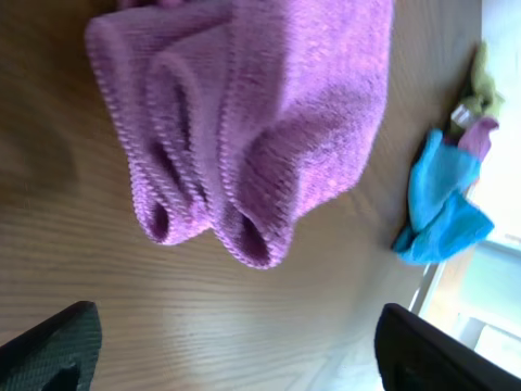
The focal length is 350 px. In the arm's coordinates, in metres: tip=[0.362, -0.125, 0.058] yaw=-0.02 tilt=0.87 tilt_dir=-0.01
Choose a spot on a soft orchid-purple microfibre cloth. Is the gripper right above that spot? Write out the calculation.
Soft orchid-purple microfibre cloth: at (129, 34)
Where the gripper would land: (90, 228)
Offset right in the picture ≈ 0.012 m
Offset up in the picture ≈ 0.069 m
Picture right, in the arm's axes = (cos(yaw), sin(yaw)) = (cos(-0.02), sin(-0.02)) = (1.000, -0.020)
Picture up, in the arm's axes = (-sin(yaw), cos(yaw)) = (0.020, 1.000)
Move = offset right · picture right + offset up · picture up = 0.012 · (1.000, -0.020) + 0.069 · (0.020, 1.000) = (0.013, 0.069) m
New position = tip + move = (0.362, -0.125) + (0.013, 0.069) = (0.375, -0.056) m
Distance to move = √(0.013² + 0.069²) = 0.070 m
Lined up (within 0.02 m)? 0.070 ≥ 0.02, so no
